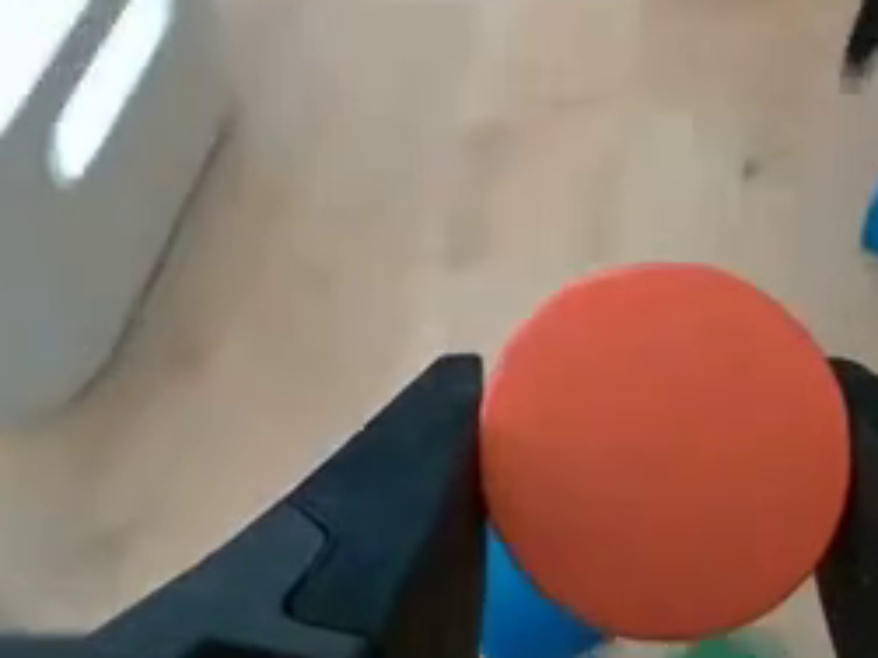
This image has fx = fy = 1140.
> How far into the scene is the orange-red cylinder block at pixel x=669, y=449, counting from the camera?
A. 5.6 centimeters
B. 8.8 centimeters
B.
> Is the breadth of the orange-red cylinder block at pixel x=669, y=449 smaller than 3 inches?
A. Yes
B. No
A.
